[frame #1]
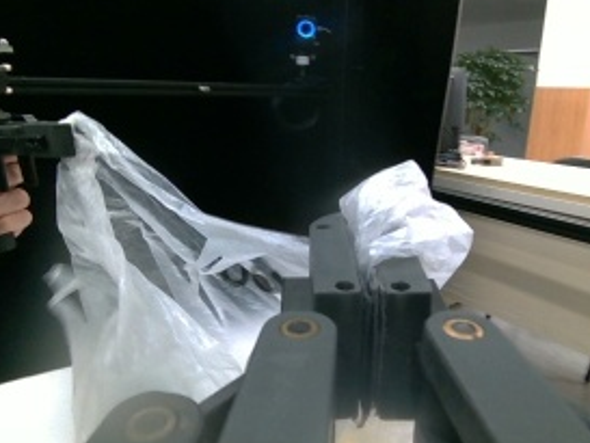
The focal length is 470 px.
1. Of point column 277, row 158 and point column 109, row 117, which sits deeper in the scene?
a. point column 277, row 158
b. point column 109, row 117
a.
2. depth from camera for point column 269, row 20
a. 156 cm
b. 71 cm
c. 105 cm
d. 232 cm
a.
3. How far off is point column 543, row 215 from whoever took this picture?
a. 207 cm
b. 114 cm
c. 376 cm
b.
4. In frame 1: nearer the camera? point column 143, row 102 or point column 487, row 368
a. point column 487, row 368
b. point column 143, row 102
a.
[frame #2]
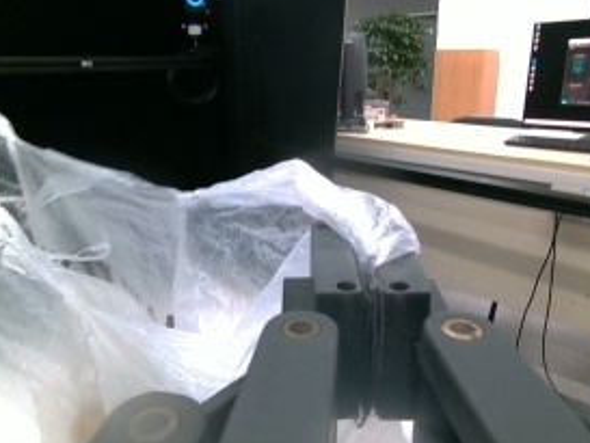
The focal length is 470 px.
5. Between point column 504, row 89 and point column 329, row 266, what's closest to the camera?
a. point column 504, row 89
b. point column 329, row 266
b.
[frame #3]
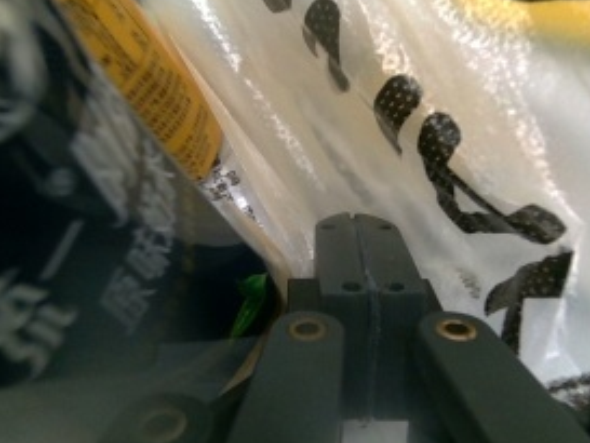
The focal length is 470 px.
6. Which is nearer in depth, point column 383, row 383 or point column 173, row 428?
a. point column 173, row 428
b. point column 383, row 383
a.
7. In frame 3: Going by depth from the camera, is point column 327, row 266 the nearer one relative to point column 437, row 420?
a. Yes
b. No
b.
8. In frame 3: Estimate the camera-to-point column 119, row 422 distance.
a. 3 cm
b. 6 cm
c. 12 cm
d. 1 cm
b.
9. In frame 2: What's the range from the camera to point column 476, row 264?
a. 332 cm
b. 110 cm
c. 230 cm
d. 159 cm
d.
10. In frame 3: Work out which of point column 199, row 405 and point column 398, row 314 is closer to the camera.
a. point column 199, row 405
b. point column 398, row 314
a.
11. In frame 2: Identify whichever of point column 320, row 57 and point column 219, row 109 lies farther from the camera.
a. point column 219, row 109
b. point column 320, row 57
a.
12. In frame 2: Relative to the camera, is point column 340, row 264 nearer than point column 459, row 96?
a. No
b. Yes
b.
